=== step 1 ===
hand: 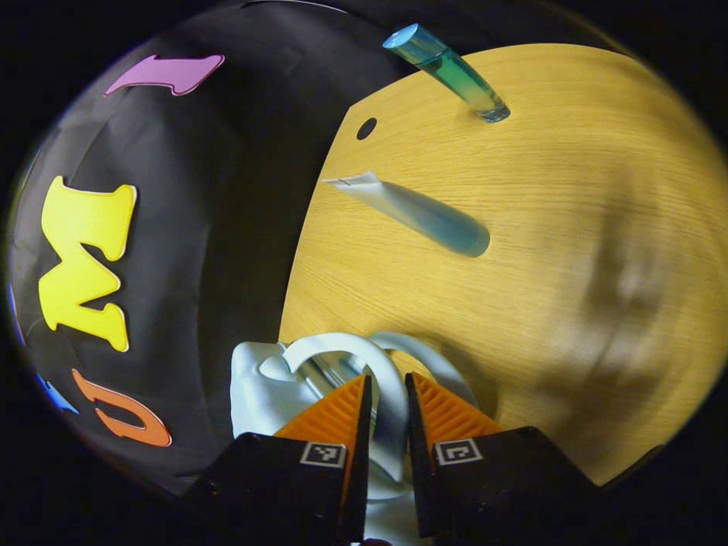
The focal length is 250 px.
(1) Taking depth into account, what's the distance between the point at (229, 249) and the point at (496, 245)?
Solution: approx. 17.4 inches
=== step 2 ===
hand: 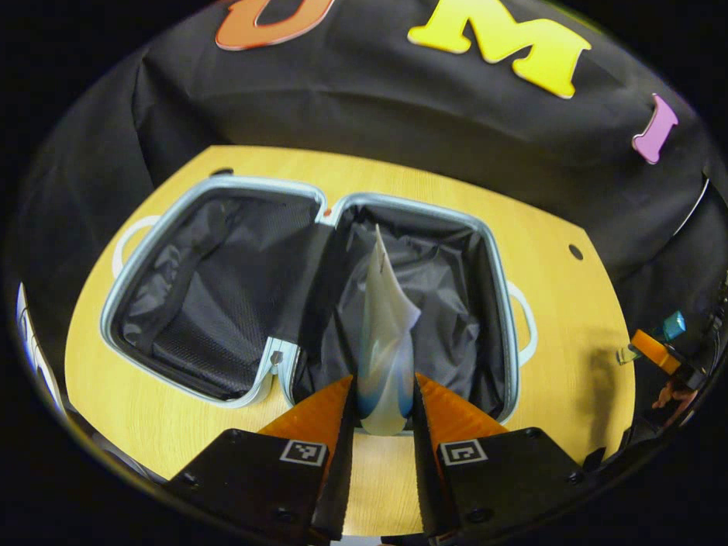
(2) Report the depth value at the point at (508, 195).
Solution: approx. 19.9 inches
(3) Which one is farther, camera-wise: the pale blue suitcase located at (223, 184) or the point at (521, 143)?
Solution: the point at (521, 143)
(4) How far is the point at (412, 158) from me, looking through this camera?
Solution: approx. 18.7 inches
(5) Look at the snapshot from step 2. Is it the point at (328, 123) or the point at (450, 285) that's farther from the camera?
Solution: the point at (328, 123)
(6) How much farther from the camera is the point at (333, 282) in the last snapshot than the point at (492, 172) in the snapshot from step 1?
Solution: 2.5 inches
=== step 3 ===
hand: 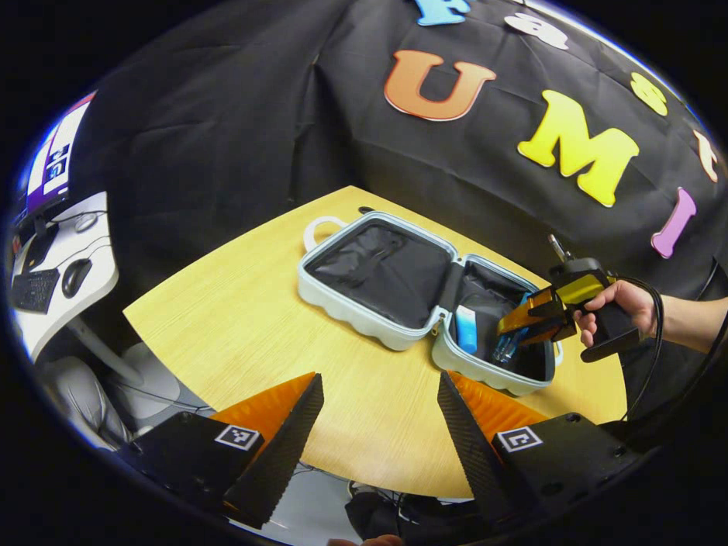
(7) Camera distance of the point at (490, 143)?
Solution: approx. 20.5 inches
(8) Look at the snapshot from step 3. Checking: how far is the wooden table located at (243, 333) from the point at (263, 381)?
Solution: approx. 3.2 inches
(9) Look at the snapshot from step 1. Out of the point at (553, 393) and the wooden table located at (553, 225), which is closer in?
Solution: the point at (553, 393)
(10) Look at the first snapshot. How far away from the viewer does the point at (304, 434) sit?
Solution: approx. 3.0 inches
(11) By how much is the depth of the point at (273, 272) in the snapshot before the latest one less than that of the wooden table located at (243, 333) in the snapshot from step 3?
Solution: 2.1 inches
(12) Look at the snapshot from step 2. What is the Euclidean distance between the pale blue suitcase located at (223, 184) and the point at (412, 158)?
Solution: approx. 15.0 inches
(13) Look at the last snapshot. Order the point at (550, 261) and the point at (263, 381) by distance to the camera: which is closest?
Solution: the point at (263, 381)
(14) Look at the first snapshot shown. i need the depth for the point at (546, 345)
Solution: approx. 5.7 inches
